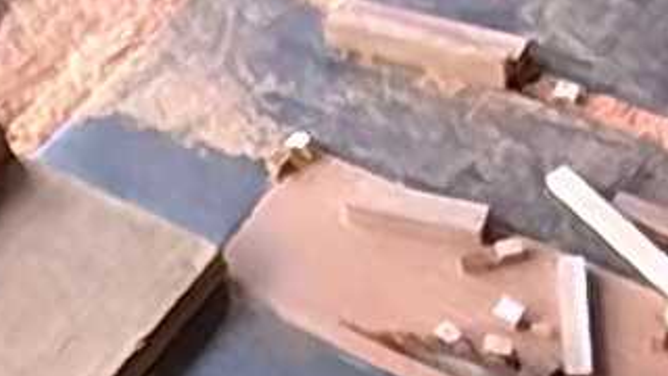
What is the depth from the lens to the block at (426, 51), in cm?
100.8
